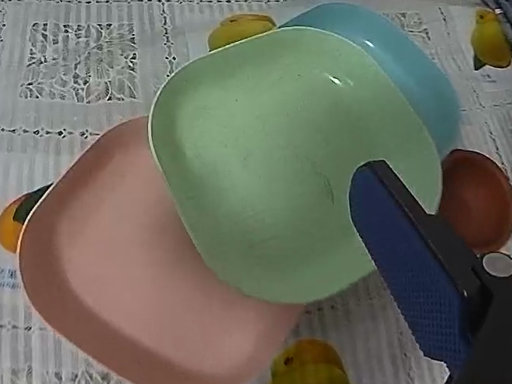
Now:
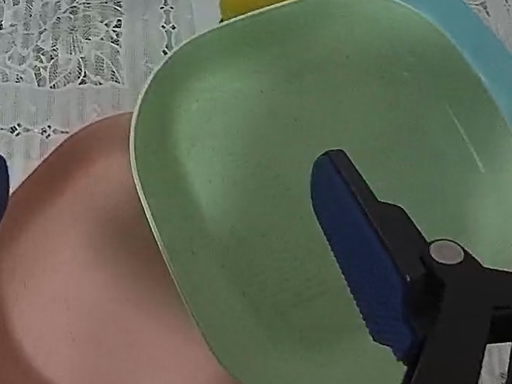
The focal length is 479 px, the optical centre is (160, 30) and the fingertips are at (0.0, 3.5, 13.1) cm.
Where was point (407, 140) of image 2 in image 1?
[343, 133]
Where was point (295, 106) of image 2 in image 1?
[263, 110]
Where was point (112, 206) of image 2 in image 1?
[137, 183]
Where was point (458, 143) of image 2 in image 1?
[382, 137]
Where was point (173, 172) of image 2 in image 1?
[179, 157]
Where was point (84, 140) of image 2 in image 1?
[112, 138]
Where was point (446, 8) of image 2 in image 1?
[383, 37]
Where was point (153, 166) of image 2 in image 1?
[165, 146]
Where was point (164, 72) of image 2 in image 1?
[167, 89]
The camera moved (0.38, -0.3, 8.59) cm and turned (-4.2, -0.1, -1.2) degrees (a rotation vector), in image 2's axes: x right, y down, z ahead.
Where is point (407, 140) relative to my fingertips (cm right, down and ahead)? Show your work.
Match in image 1: (343, 133)
Lens distortion: too large to triangulate
Depth by eye ~ 16.7 cm
Right of the camera ~ 9.7 cm
Down from the camera ~ 4.3 cm
Offset = (right, down, depth) - fingertips = (9.7, 4.3, 16.7) - (0.0, 3.5, 13.1) = (9.7, 0.8, 3.6) cm
Between the fingers? no
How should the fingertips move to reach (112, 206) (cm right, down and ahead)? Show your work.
Match in image 1: (137, 183)
Lens distortion: small
Corrected for the turn = (137, 183) rotated by (4.2, 0.1, 1.2) degrees = (136, 145)
Disparity in y = 145 - 206 = -61 px
Pixels from centre = 145 - 30 = 115 px
Depth = (focal length * move down - pixels from centre * move ahead) / disparity = (479 * (-0.3) - 115 * 8.59) / (-61) = (-143.7 - 987.85) / (-61) = -1131.55 / (-61) = 18.6 cm
Right of the camera ~ -1.9 cm
Down from the camera ~ 7.1 cm
Offset = (right, down, depth) - fingertips = (-1.9, 7.1, 18.6) - (0.0, 3.5, 13.1) = (-1.9, 3.6, 5.5) cm
Between the fingers? no
